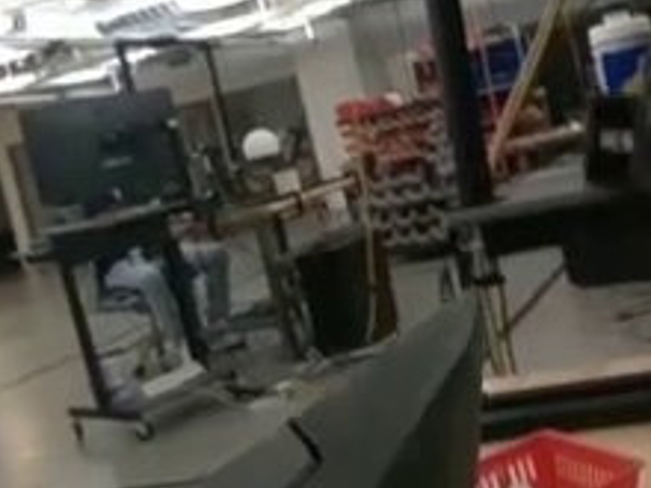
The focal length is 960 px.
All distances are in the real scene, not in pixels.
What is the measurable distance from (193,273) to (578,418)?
128.18 inches

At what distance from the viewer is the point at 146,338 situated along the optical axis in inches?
159.05

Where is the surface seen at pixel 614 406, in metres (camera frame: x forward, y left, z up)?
(0.729, -0.225, -0.128)

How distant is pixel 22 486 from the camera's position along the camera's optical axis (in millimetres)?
3290

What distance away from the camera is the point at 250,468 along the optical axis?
7.1 cm

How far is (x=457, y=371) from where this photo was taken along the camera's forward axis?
86mm

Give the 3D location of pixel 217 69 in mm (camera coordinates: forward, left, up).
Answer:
(4762, 488, 839)

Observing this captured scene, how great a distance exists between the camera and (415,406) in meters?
0.08

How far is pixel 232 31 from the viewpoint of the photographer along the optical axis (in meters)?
4.78

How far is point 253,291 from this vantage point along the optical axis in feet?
13.75

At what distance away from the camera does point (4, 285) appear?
5219 mm

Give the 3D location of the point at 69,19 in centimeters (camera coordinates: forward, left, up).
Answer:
(494.3, 119.4, 109.5)

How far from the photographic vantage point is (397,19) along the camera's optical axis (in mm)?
4621
